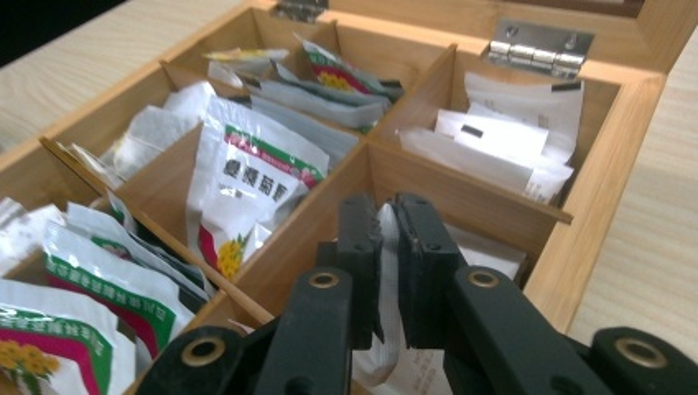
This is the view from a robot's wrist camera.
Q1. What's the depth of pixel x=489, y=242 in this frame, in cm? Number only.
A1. 12.8

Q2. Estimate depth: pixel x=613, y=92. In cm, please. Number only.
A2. 13.3

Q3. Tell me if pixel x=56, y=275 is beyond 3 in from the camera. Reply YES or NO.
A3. YES

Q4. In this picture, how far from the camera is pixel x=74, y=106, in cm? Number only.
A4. 33.4

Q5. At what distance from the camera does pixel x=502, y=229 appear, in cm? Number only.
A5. 12.1

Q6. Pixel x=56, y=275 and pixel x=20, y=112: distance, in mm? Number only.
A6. 329

